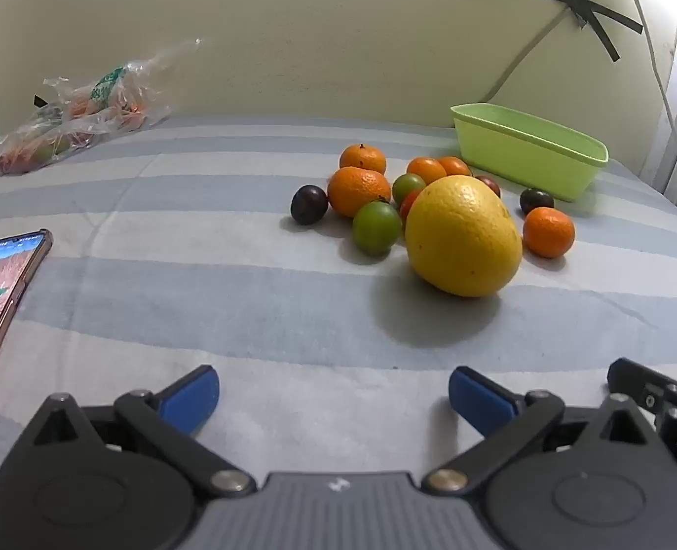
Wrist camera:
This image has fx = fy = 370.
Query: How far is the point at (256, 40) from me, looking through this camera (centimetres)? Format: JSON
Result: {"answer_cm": 43.0}
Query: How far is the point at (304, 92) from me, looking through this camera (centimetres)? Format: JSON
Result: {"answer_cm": 48.4}
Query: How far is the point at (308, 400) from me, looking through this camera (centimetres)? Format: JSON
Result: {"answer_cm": 14.7}
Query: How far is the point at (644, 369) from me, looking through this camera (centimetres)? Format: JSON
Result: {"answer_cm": 13.0}
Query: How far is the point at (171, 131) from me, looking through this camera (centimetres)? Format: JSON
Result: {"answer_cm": 42.8}
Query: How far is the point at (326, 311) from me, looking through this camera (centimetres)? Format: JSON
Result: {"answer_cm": 18.7}
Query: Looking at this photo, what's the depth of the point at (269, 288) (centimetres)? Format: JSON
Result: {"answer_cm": 19.8}
